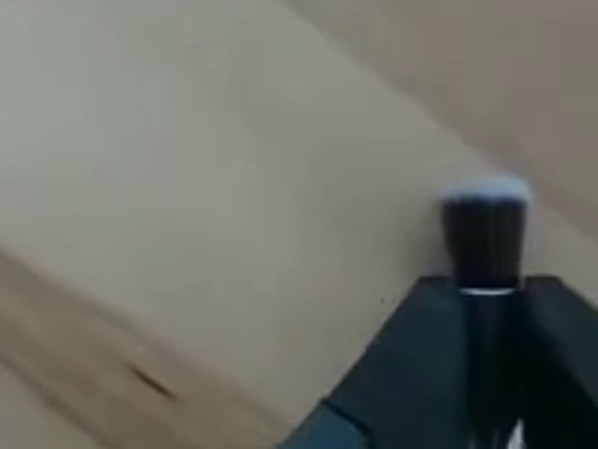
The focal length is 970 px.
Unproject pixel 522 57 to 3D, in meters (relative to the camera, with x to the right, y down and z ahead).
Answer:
(0.025, -0.018, 0.103)

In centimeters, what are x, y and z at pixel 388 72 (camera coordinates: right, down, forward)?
(1.0, -1.7, 10.6)

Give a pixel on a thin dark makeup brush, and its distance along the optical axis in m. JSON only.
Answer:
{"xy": [483, 242], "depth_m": 0.100}

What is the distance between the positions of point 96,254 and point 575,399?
5.7 cm

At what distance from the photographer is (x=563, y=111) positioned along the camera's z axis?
0.103 meters

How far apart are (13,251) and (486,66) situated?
0.057 m

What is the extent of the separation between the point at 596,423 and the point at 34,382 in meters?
0.066

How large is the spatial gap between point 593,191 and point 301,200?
32 millimetres

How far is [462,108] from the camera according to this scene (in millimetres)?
105

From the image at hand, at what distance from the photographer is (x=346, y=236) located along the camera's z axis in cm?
10.7

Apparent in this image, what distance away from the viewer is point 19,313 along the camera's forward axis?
114 mm

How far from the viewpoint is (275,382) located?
0.109m

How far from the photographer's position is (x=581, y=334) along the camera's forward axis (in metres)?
0.087

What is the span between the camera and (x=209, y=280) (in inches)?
4.34

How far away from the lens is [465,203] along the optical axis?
0.101 m
